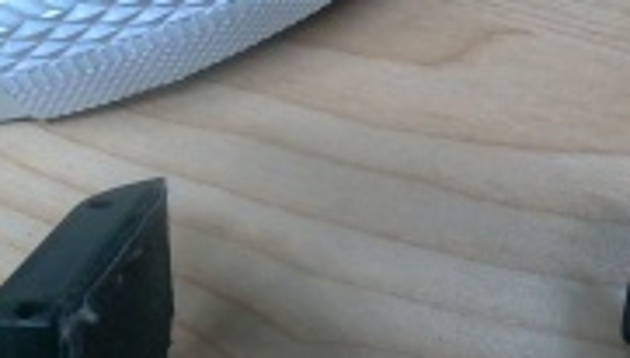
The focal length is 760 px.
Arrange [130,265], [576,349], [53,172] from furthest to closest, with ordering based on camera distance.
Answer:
[53,172]
[576,349]
[130,265]

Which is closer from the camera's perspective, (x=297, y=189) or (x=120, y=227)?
(x=120, y=227)

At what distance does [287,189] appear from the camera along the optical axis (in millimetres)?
123

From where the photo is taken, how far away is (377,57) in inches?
5.38

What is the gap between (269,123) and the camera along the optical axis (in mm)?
131

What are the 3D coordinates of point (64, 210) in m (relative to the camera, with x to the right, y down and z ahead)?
(-0.041, 0.005, 0.124)

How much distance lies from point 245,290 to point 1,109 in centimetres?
5.2

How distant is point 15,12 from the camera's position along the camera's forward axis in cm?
10.9

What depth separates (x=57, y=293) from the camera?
0.068m

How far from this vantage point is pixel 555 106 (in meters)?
0.128

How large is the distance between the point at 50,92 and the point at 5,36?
0.042 feet

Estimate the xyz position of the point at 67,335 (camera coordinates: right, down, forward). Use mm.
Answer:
(-21, 14, 65)

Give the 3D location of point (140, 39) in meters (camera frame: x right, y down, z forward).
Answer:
(-0.026, -0.021, 0.116)

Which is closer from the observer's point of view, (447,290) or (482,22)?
(447,290)

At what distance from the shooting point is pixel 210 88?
0.445 ft

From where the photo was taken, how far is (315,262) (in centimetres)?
11.6

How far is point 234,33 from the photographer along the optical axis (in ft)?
0.398

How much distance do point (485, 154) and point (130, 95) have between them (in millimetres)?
63

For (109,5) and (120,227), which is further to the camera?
(109,5)

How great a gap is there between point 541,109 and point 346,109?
0.108 ft

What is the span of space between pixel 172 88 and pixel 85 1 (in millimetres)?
30

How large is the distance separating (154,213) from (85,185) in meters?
0.043

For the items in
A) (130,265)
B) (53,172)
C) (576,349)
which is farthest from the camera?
(53,172)
